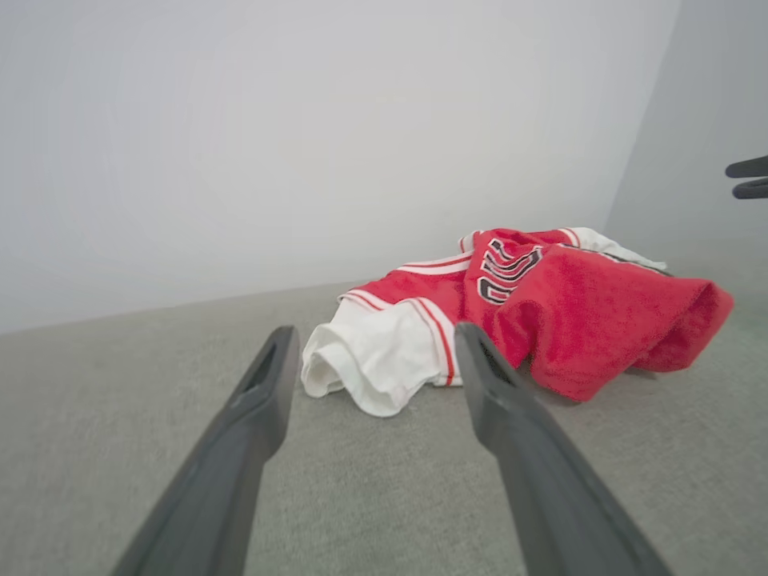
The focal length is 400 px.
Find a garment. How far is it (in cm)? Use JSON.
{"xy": [577, 305], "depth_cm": 24.6}
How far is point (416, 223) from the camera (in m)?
0.556
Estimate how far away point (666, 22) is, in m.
0.554
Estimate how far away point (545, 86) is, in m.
0.534
